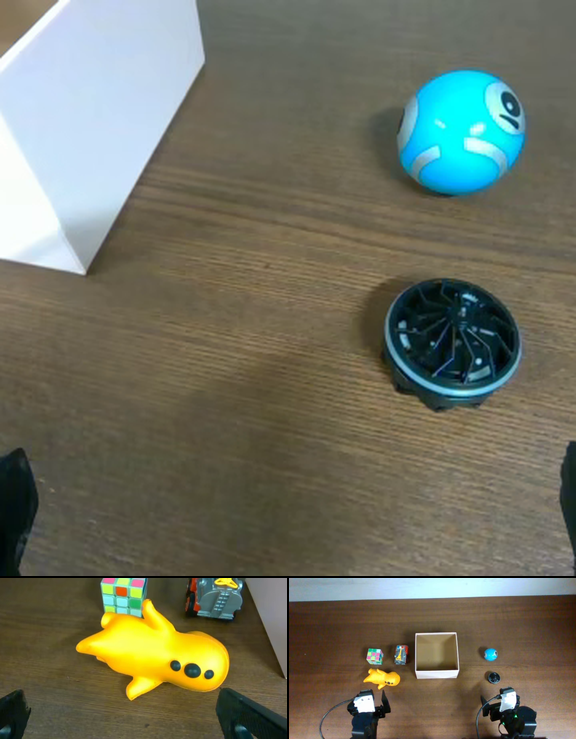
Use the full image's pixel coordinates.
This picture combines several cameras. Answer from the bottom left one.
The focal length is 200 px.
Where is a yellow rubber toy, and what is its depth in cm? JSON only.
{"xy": [154, 656], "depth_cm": 18.7}
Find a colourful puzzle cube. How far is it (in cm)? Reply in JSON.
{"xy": [124, 587], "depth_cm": 25.2}
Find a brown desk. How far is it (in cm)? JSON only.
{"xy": [1, 610], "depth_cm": 30.9}
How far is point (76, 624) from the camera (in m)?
0.285
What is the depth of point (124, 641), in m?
0.192
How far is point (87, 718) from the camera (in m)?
0.202
